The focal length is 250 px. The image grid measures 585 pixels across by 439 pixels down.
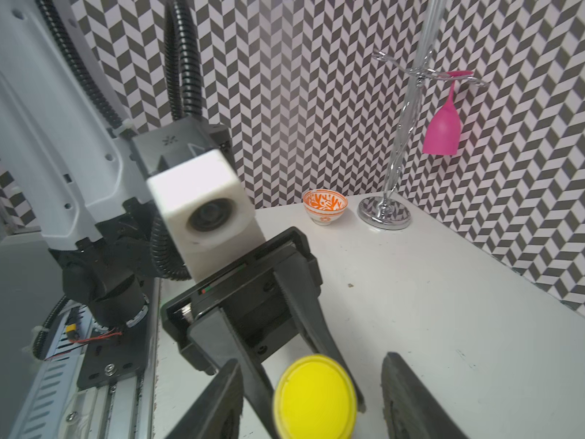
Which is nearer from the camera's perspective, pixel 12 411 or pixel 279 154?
pixel 12 411

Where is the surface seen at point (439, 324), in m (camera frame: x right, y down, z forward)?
(0.257, 0.171, 0.415)

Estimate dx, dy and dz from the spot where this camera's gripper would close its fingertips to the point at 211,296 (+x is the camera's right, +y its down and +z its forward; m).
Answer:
(-0.052, -0.010, 0.055)

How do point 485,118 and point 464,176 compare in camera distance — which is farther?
point 464,176

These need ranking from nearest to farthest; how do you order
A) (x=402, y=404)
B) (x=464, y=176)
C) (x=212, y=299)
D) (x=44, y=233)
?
(x=402, y=404) → (x=212, y=299) → (x=44, y=233) → (x=464, y=176)

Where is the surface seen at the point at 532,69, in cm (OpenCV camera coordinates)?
(46.0, -27.0, 46.6)

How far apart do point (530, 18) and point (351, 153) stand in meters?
0.431

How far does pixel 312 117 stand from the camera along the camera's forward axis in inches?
26.23

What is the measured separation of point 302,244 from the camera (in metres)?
0.180

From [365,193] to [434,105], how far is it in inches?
12.12

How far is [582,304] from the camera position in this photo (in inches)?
16.73

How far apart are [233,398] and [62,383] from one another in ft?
1.190

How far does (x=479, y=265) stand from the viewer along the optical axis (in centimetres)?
57.4

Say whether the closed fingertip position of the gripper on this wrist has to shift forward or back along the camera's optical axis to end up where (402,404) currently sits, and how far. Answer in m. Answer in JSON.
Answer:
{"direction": "back", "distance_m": 0.024}

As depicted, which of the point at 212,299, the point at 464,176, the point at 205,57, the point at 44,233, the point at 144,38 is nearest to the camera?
the point at 212,299

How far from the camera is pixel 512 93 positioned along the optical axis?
1.651 ft

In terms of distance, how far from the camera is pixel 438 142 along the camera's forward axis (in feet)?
2.002

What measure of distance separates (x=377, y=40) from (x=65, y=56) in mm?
668

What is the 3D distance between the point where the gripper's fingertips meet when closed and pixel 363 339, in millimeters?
328

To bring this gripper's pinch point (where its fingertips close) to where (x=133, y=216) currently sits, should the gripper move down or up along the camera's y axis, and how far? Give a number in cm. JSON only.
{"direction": "up", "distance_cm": 5.6}

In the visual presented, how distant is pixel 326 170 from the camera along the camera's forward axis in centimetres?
75.7

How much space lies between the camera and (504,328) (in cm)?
42.3

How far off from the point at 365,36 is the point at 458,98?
0.899 ft

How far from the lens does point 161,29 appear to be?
0.478 metres

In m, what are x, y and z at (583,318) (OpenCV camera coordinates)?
(0.544, 0.173, 0.432)

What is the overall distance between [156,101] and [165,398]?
50.5 cm
